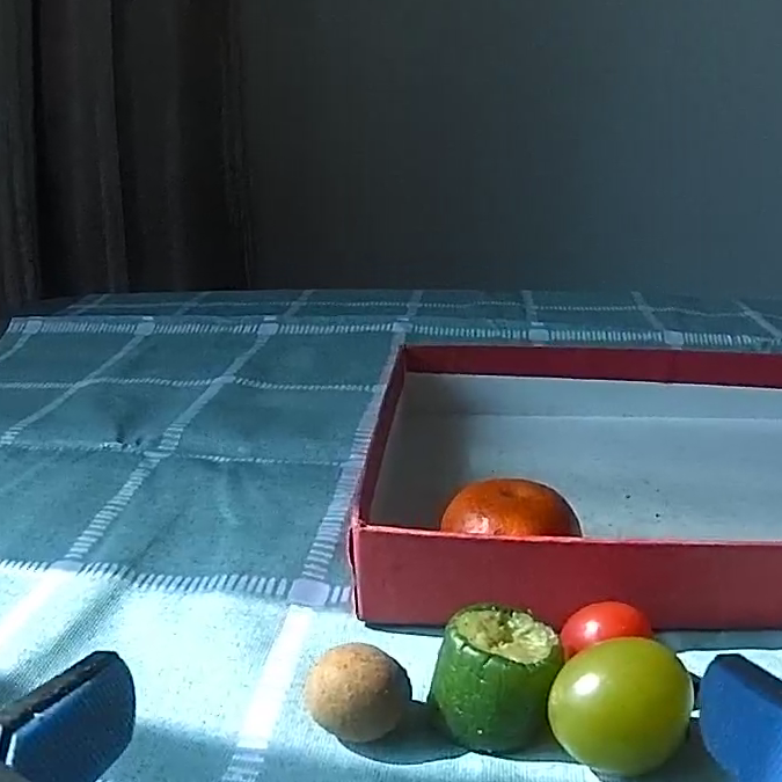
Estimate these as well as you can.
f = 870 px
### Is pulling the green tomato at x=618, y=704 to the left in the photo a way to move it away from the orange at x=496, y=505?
no

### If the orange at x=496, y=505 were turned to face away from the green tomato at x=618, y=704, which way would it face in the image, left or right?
left

